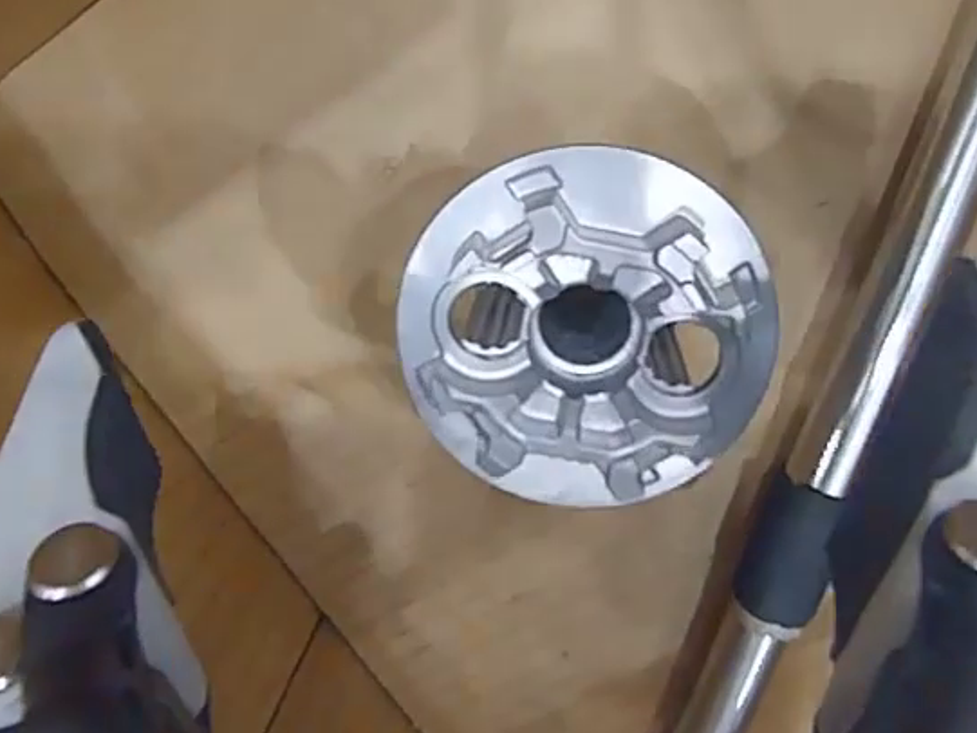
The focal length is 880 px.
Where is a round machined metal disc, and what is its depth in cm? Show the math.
Location: (584, 343)
Edges: (398, 325), (777, 325)
Size in the image = 777 − 398 = 379 px
Actual size ≈ 5.9 cm
Distance = focal length × actual size / size in the image = 880 × 5.9 / 379 = 13.7 cm
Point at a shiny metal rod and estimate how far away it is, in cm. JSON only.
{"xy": [929, 222], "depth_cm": 17.5}
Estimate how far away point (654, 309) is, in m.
0.132
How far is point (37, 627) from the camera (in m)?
0.074
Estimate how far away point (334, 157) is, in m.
0.186
